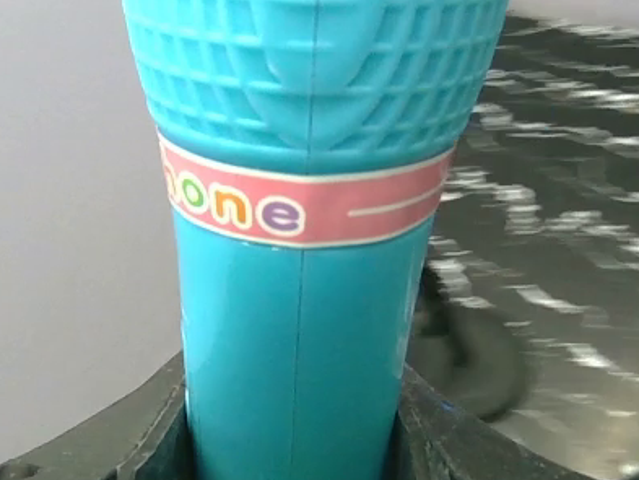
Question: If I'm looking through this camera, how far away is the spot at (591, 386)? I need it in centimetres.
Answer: Looks like 54.5 cm.

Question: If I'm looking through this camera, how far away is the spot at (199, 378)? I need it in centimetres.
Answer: Looks like 9.6 cm.

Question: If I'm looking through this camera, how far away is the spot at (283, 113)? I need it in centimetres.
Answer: Looks like 7.1 cm.

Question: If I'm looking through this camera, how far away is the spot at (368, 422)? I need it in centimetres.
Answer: Looks like 9.7 cm.

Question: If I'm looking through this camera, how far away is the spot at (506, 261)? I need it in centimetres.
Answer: Looks like 63.5 cm.

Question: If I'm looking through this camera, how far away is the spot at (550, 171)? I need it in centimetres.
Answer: Looks like 67.5 cm.

